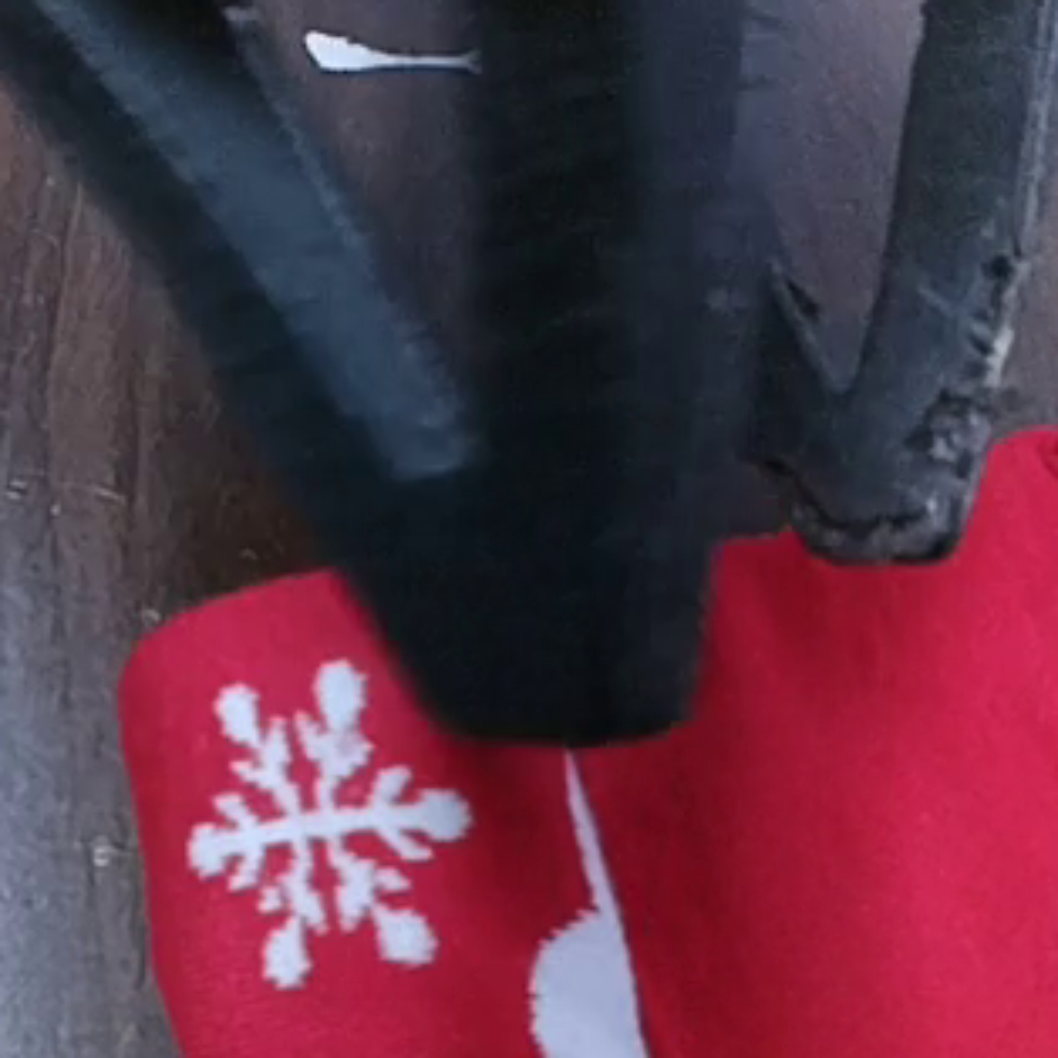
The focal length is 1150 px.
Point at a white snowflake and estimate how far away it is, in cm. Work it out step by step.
Position in the image: (399, 817)
Edge pixels: (229, 687), (417, 966)
Size in the image = √((417 - 229)² + (966 - 687)²) = 336 px
Actual size ≈ 2.6 cm
Distance = focal length × actual size / size in the image = 1150 × 2.6 / 336 = 8.9 cm
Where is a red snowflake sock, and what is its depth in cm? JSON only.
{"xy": [931, 884], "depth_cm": 12.2}
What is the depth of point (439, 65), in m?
0.179
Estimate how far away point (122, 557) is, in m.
0.130
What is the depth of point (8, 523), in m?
0.129
